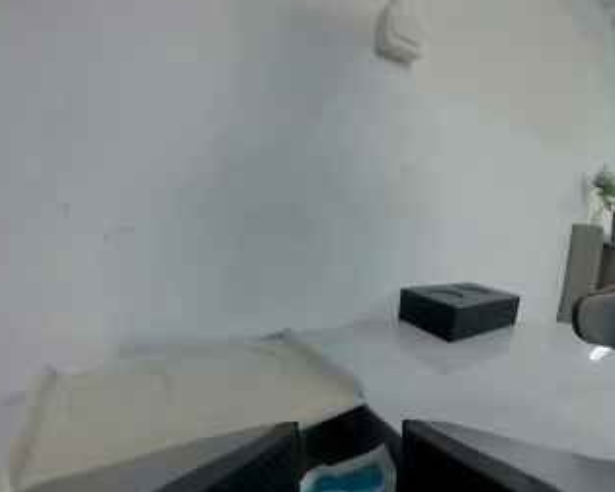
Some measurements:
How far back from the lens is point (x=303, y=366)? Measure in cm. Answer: about 25.8 centimeters
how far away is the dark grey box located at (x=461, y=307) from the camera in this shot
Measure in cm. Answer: about 46.9 centimeters
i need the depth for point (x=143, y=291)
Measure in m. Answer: about 0.412 meters
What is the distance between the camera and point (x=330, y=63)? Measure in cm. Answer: about 48.4 centimeters
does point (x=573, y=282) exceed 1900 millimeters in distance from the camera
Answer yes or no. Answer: no
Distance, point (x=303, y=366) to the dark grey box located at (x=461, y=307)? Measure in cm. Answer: about 34.8 centimeters
